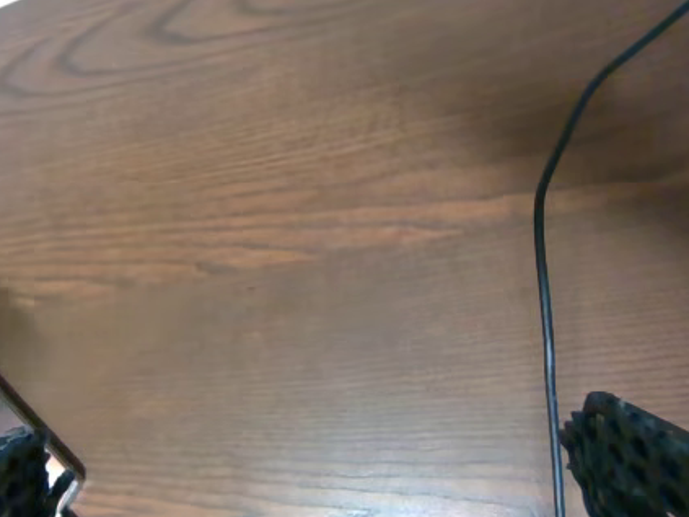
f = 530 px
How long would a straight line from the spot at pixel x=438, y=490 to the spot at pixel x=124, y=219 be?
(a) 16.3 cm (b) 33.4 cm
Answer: b
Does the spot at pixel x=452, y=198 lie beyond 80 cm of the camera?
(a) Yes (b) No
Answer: b
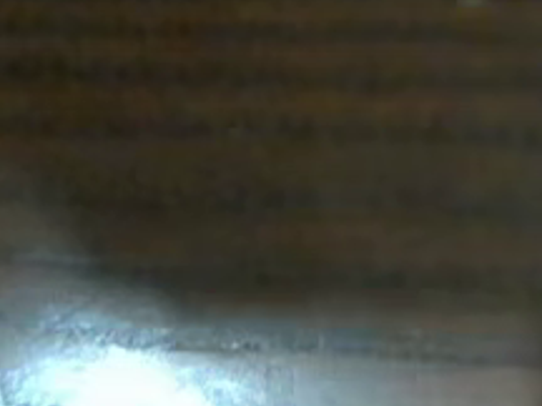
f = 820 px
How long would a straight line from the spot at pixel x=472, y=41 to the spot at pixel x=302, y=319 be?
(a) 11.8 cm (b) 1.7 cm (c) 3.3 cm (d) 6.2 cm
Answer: c
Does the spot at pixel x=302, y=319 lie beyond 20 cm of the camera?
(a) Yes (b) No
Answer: b
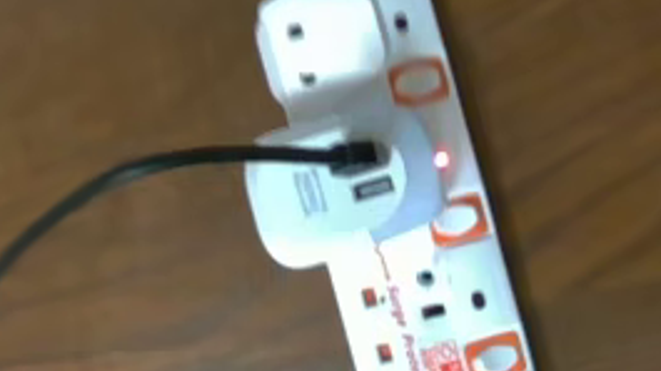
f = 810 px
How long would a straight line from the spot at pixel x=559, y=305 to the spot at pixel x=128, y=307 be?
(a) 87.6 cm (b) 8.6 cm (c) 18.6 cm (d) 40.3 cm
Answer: c
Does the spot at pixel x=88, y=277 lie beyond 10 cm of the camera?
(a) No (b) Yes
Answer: b
